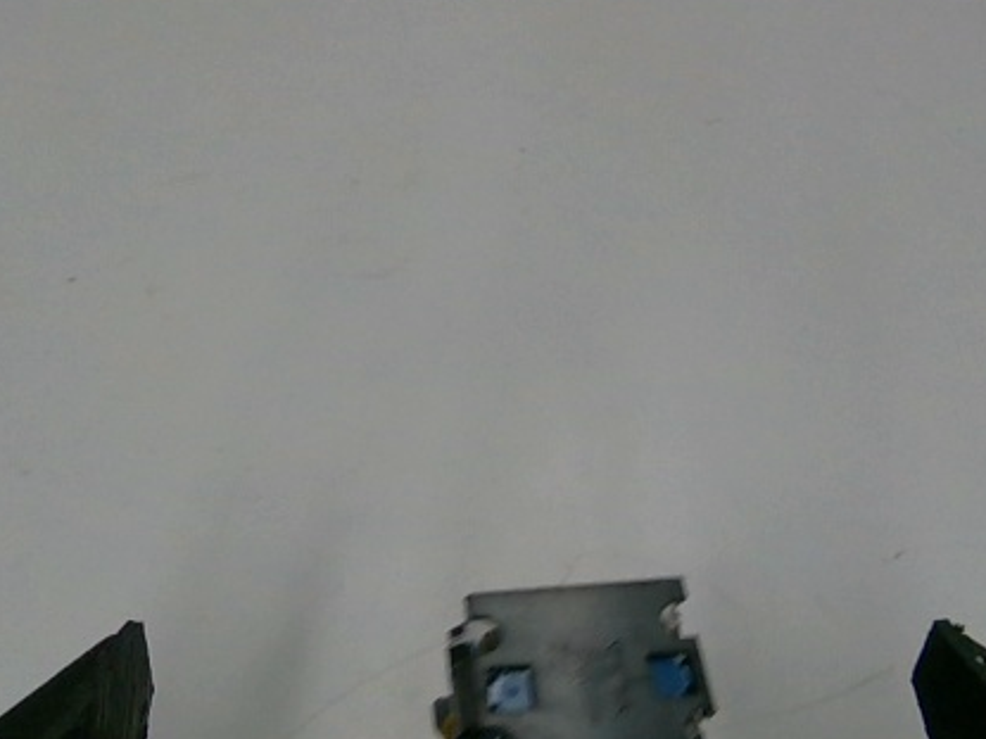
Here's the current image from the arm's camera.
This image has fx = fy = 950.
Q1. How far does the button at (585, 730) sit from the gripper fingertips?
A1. My estimate: 19 millimeters.

